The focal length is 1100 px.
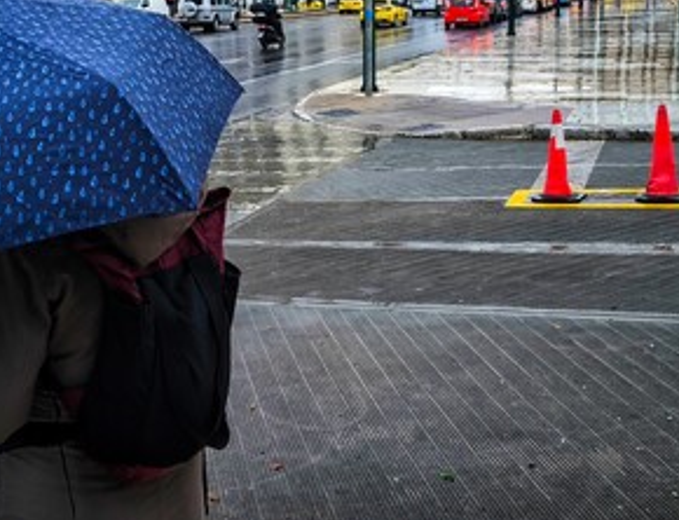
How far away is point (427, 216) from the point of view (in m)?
9.49

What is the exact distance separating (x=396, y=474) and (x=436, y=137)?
10.4 metres

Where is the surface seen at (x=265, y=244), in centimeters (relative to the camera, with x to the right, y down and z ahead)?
(-58, -12, 860)

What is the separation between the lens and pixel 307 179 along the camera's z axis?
11618 millimetres

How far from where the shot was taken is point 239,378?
5558 mm

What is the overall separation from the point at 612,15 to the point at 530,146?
43.8 metres

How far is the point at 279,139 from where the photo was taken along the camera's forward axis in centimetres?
1492

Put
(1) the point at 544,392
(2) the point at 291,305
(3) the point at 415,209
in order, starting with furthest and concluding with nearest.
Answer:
(3) the point at 415,209, (2) the point at 291,305, (1) the point at 544,392

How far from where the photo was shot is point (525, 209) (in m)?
9.61

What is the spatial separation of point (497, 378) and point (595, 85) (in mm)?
15167

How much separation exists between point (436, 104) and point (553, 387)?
12961mm

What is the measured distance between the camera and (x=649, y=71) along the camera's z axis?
72.5 feet

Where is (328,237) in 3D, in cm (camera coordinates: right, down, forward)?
(-9, -18, 880)

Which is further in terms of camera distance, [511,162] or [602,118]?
[602,118]

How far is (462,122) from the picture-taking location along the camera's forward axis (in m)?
15.3

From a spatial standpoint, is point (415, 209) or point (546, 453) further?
point (415, 209)

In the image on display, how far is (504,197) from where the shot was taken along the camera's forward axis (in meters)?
10.2

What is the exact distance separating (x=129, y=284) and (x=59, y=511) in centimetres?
46

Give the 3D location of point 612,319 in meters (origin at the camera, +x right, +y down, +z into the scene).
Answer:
(1.54, 0.33, 6.36)

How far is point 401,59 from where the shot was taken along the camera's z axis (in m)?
29.9

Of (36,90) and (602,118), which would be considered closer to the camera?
(36,90)

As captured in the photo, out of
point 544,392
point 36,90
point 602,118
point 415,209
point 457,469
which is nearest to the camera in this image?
point 36,90

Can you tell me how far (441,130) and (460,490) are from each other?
10795 mm
